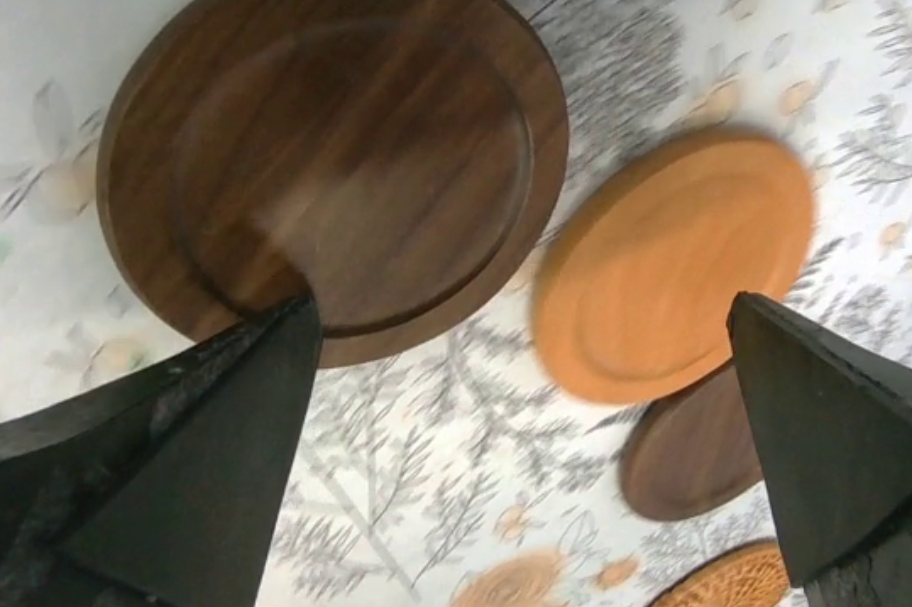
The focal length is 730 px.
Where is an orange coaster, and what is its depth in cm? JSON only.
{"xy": [691, 234], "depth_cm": 19.2}
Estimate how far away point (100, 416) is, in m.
0.083
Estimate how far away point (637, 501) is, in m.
0.257
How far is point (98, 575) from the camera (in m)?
0.074
